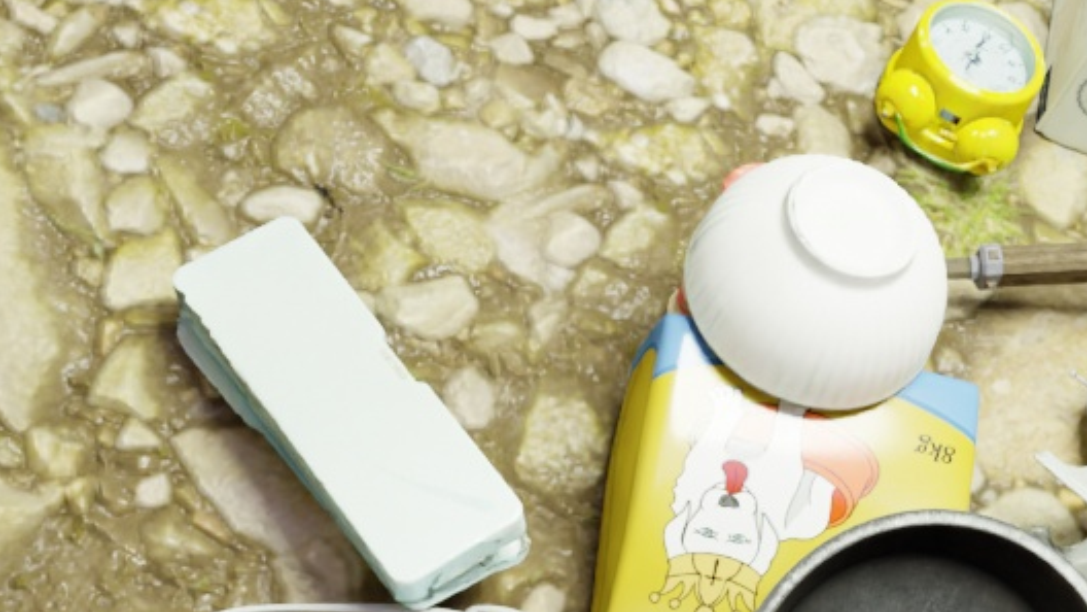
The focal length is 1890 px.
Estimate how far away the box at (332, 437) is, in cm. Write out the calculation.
Endpoints: (212, 250), (478, 582)
Real size: about 18.7 cm
Size in pixels = sqrt((478 - 212)^2 + (582 - 250)^2) = 425 px
Depth = focal length * real size / size in pixels = 1890 * 18.7 / 425 = 83.2 cm
